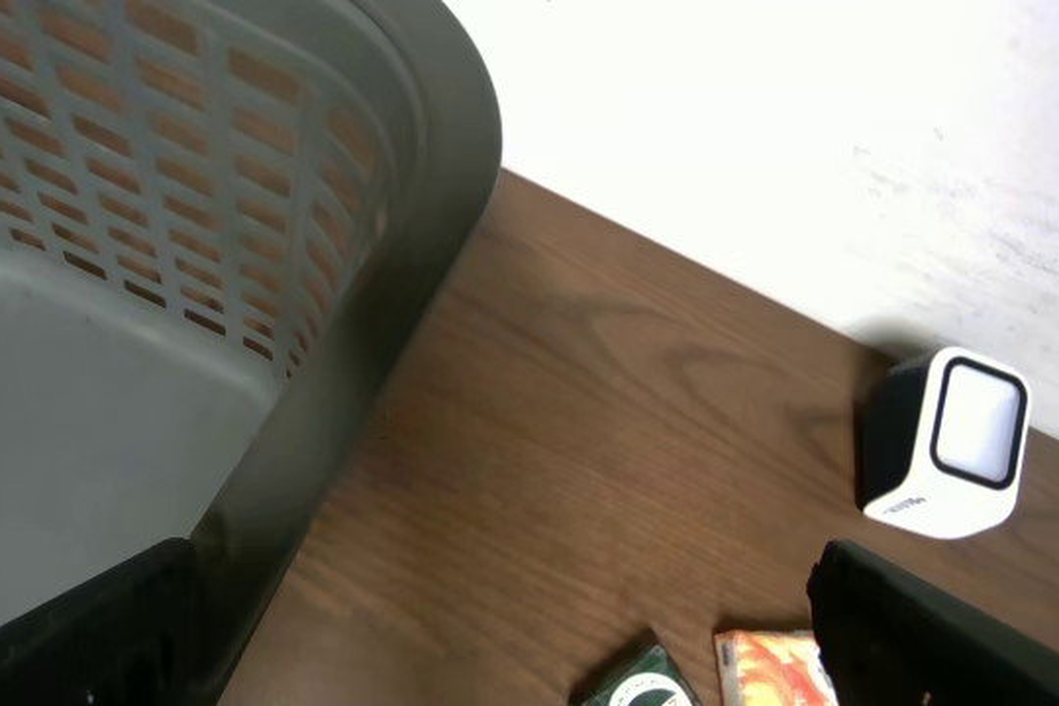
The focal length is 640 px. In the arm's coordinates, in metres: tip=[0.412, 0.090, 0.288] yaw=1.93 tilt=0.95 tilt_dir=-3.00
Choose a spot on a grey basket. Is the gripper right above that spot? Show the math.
Grey basket: pixel (183, 177)
Where the gripper would land: (339, 645)
Error right in the picture ≈ -0.094 m
Error up in the picture ≈ 0.167 m
Picture right, in the arm's axes = (cos(yaw), sin(yaw)) = (cos(1.93), sin(1.93)) = (-0.352, 0.936)
Picture up, in the arm's axes = (-sin(yaw), cos(yaw)) = (-0.936, -0.352)
Move = error right × picture right + error up × picture up = -0.094 × (-0.352, 0.936) + 0.167 × (-0.936, -0.352) = (-0.123, -0.147) m
Goal = tip + move = (0.412, 0.090) + (-0.123, -0.147) = (0.289, -0.057) m
Distance to move = √((-0.123)² + (-0.147)²) = 0.192 m
Lined up (within 0.02 m)? 0.192 ≥ 0.02, so no
